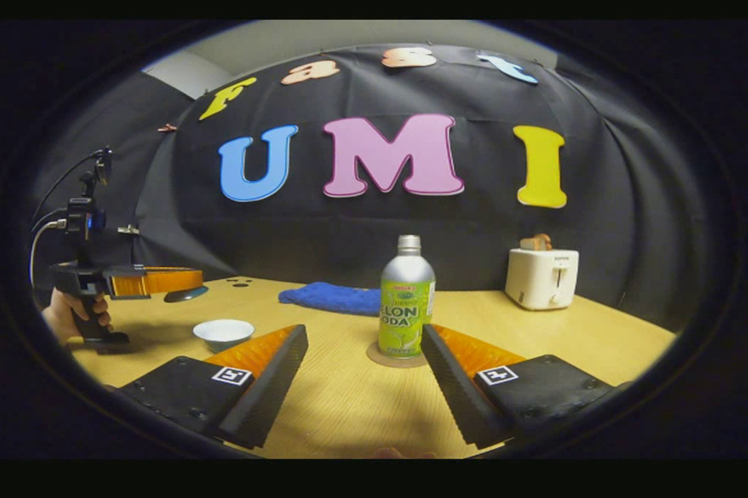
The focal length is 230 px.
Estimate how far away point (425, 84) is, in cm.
49.8
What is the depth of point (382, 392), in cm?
18.8
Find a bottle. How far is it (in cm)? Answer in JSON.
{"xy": [407, 304], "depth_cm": 24.0}
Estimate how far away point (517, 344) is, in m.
0.26
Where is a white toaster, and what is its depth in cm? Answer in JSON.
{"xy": [542, 278], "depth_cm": 35.9}
